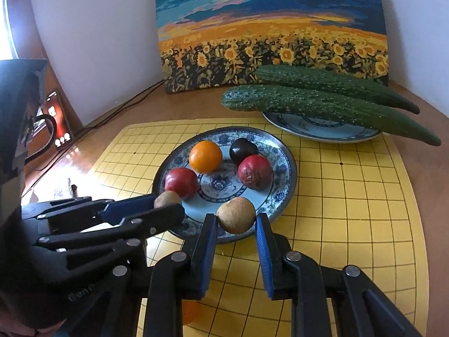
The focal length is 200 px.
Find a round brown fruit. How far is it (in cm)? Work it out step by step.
Pixel: (236, 214)
Opposite edges: (220, 224), (254, 207)
Span in the image = √((254 - 220)² + (224 - 207)²) = 38 px
Actual span ≈ 2.3 cm
Depth = focal length × actual span / span in the image = 200 × 2.3 / 38 = 12.1 cm
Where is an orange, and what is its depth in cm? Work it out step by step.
Pixel: (206, 156)
Opposite edges: (192, 148), (219, 165)
Span in the image = √((219 - 192)² + (165 - 148)²) = 32 px
Actual span ≈ 3.3 cm
Depth = focal length × actual span / span in the image = 200 × 3.3 / 32 = 20.6 cm
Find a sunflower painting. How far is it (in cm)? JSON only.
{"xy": [230, 14], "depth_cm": 30.2}
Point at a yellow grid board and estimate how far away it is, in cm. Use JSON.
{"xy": [352, 210], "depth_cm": 15.6}
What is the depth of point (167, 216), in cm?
13.4
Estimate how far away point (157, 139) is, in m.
0.286
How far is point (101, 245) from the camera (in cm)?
7.4
